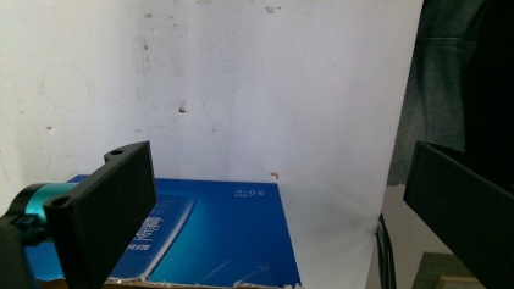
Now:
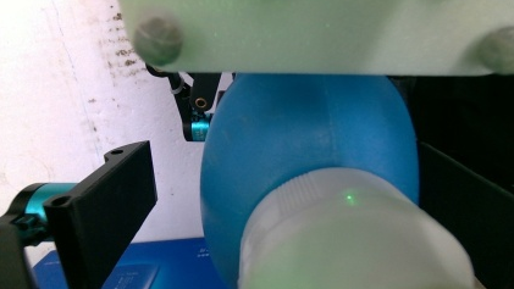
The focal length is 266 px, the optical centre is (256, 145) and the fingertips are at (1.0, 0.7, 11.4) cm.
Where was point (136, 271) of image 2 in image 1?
[172, 200]
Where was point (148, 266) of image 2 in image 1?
[185, 197]
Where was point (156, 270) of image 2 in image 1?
[194, 201]
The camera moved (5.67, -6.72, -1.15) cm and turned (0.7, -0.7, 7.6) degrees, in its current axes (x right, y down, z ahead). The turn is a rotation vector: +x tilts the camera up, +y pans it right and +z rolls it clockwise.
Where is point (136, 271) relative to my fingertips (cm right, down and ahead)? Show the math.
Match in image 1: (172, 200)
Lens distortion: small
Corrected for the turn = (172, 200) rotated by (-0.7, 0.7, -7.6) degrees = (184, 214)
Parallax in y = 214 − 271 = -57 px
Pixels from centre = 214 − 145 = 69 px
Depth = (focal length × move down − pixels from centre × move ahead) / parallax = (266 × (-6.72) − 69 × (-1.15)) / (-57) = (-1787.52 − (-79.35)) / (-57) = -1708.17 / (-57) = 30.0 cm
Right of the camera ≈ -13.7 cm
Down from the camera ≈ 14.4 cm
From the fingertips = (right, down, depth) − fingertips = (-13.7, 14.4, 30.0) − (1.0, 0.7, 11.4) = (-14.7, 13.7, 18.6) cm
Would the fingertips close on that exact spot? no
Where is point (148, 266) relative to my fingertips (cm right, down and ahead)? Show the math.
Match in image 1: (185, 197)
Lens distortion: small
Corrected for the turn = (185, 197) rotated by (-0.7, 0.7, -7.6) degrees = (196, 209)
Parallax in y = 209 − 266 = -57 px
Pixels from centre = 209 − 145 = 64 px
Depth = (focal length × move down − pixels from centre × move ahead) / parallax = (266 × (-6.72) − 64 × (-1.15)) / (-57) = (-1787.52 − (-73.6)) / (-57) = -1713.92 / (-57) = 30.1 cm
Right of the camera ≈ -12.4 cm
Down from the camera ≈ 13.9 cm
From the fingertips = (right, down, depth) − fingertips = (-12.4, 13.9, 30.1) − (1.0, 0.7, 11.4) = (-13.4, 13.2, 18.7) cm
Would the fingertips close on that exact spot? no
